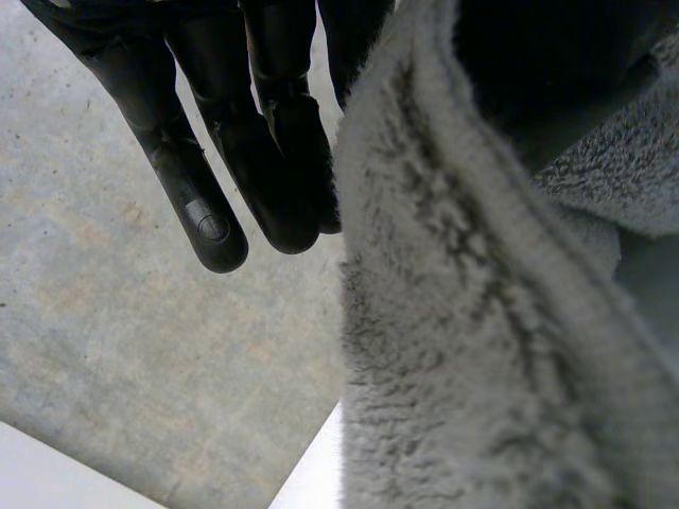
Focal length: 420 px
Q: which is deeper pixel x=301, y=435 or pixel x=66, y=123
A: Pixel x=301, y=435 is the more distant one.
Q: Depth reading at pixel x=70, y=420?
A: Estimated at 571 millimetres.
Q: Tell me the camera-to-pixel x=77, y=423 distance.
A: The depth is 573 millimetres.
